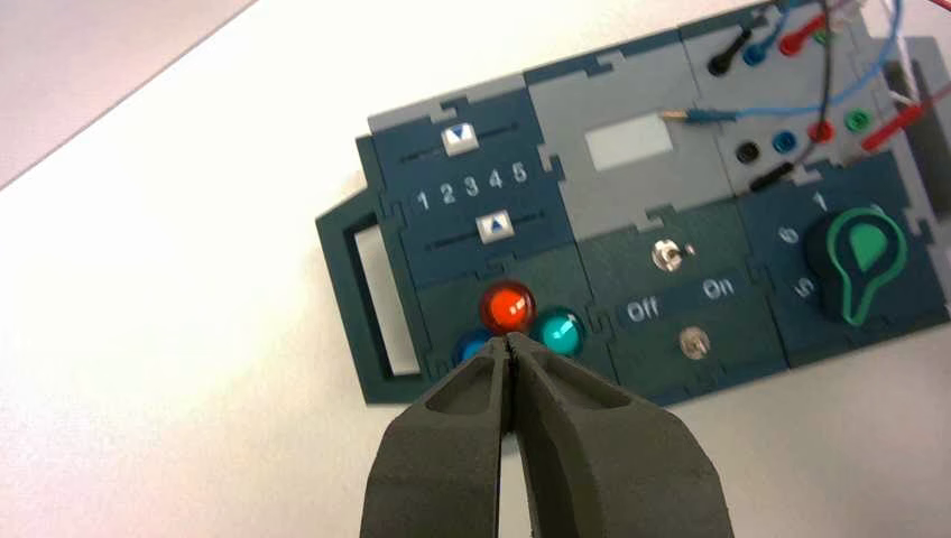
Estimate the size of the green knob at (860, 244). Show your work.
Physical span ≈ 5.4 cm
Edge pixels: (823, 295), (884, 213)
Apparent span = sqrt((884 - 823)^2 + (295 - 213)^2) = 102 px
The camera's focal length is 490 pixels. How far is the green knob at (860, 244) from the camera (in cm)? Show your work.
Distance = focal length * physical span / apparent span = 490 * 5.4 / 102 = 25.9 cm
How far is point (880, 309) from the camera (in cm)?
28.3
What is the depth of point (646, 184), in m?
0.291
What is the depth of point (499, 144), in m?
0.293
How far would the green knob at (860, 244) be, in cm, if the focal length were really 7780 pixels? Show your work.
Distance = focal length * physical span / apparent span = 7780 * 5.4 / 102 = 411.9 cm
